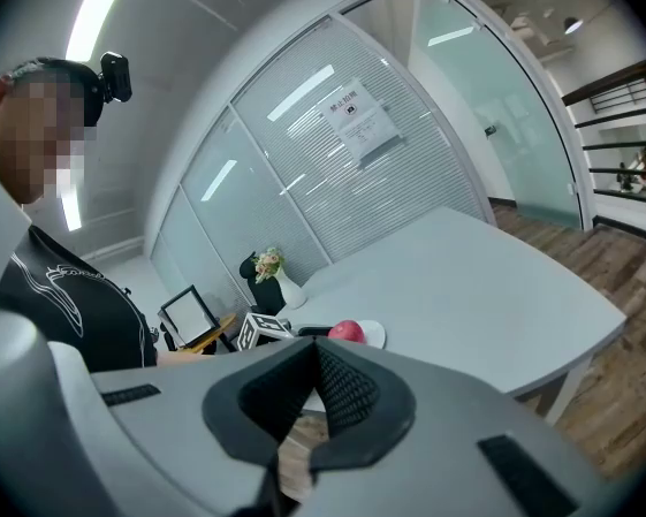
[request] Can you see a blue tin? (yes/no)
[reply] No.
